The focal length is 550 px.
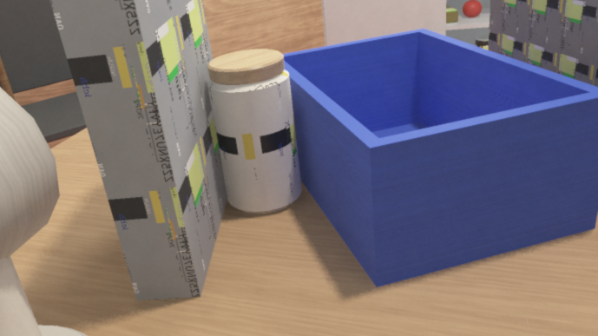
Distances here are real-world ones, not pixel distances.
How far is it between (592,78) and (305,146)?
10.81 inches

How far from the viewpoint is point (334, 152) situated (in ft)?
1.527

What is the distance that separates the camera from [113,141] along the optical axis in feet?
1.262

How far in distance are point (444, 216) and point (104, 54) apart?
0.273 metres

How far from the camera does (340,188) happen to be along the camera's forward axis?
1.546 ft

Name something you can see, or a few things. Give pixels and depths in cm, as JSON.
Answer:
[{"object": "jar", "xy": [255, 129], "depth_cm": 51.0}]

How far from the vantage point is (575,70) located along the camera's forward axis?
0.545m

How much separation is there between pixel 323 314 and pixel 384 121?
356 millimetres

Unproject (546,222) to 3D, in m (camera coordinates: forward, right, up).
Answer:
(0.458, 0.202, -0.045)

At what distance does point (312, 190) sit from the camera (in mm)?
573

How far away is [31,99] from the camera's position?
2471 mm

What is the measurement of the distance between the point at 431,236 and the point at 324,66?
0.296 metres

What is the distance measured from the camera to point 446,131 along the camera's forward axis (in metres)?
0.395

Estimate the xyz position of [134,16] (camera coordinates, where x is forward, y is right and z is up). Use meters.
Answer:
(0.347, -0.104, 0.096)

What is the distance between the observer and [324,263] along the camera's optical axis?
1.539ft
